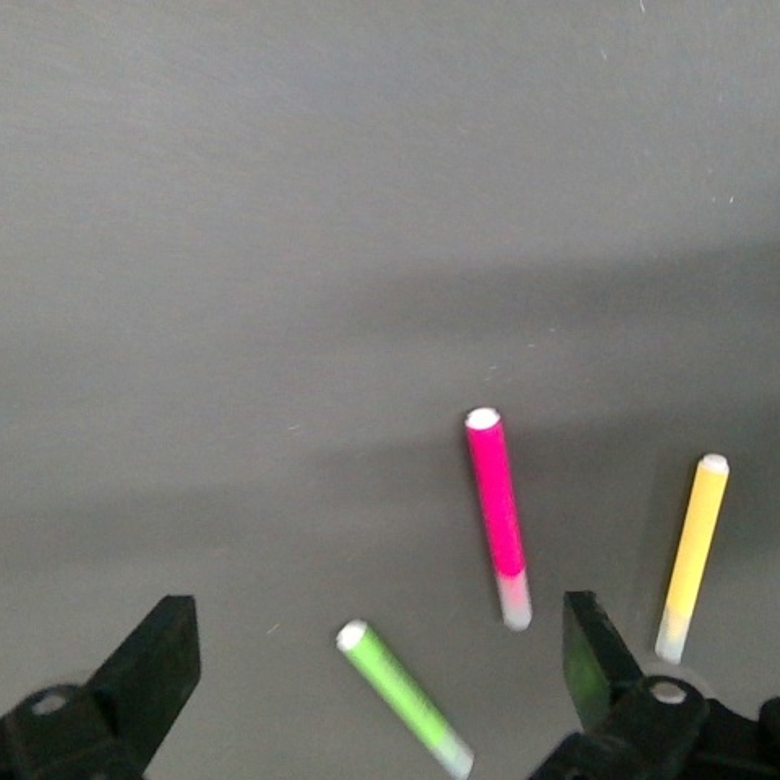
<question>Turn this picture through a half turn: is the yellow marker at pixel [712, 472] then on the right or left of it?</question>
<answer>left</answer>
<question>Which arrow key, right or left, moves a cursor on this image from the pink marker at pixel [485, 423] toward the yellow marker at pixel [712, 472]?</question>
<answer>right</answer>
